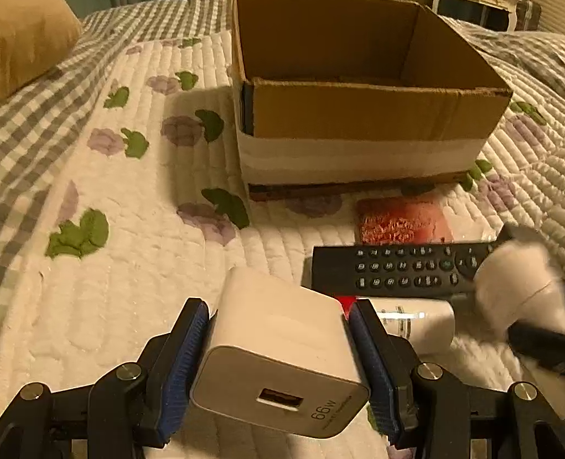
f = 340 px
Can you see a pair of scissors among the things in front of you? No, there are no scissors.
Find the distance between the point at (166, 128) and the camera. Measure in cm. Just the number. 30.5
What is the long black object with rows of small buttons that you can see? A remote control
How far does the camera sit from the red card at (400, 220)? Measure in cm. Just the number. 25.9
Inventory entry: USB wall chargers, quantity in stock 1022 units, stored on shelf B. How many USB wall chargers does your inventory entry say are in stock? 1022 units
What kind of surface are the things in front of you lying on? They are lying on a cream quilted cover with a purple flower and green leaf pattern.
